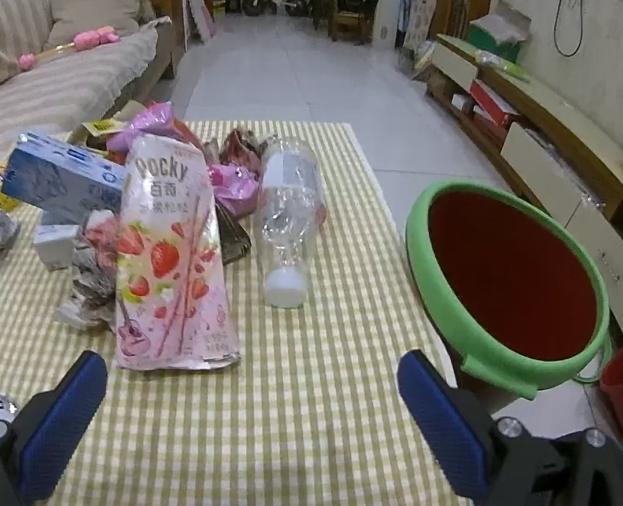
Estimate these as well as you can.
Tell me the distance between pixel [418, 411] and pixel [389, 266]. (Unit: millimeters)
roughly 232 mm
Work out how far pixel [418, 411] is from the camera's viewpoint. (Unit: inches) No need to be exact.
4 in, roughly.
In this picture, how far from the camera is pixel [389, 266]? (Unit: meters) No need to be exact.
Close to 0.32 m.
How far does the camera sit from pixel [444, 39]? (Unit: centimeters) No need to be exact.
Depth: 166 cm.
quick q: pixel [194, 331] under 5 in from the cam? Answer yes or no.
No.
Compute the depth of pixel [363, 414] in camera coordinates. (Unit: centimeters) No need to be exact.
It's roughly 22 cm from the lens.
